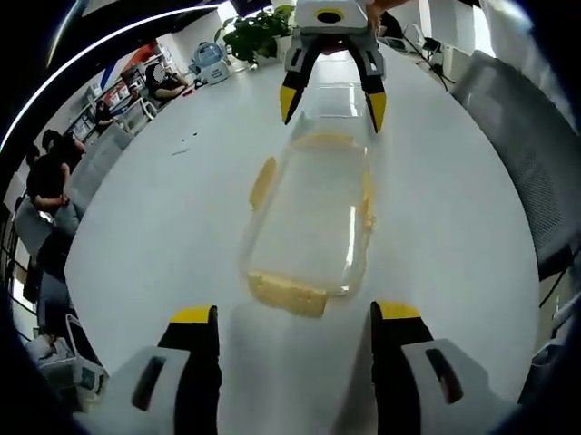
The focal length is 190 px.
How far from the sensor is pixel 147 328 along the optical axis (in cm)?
15.1

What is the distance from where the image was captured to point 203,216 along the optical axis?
0.710ft

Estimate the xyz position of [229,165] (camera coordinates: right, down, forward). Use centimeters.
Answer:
(-9.3, -7.5, 25.7)

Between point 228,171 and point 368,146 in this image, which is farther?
point 228,171

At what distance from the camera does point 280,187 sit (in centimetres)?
21.0

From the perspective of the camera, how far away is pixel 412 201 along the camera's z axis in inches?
6.56

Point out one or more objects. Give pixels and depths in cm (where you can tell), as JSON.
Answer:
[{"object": "white worktop", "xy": [163, 226], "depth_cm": 22.7}, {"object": "yellow latches", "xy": [287, 293], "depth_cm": 14.3}, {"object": "clear container", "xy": [313, 213]}]

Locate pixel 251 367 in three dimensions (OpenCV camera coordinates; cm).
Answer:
(-3.6, 12.4, 12.0)

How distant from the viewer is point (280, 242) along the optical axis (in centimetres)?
17.5

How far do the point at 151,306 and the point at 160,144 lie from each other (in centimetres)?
44.1

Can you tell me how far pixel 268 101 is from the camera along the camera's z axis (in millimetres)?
352

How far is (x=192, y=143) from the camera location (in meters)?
0.34

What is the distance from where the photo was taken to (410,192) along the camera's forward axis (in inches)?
6.78

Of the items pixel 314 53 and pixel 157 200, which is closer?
pixel 314 53

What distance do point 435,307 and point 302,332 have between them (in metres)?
0.11

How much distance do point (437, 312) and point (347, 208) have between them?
12.8 cm

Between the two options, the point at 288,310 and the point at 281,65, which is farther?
the point at 281,65

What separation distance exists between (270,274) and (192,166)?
239 millimetres
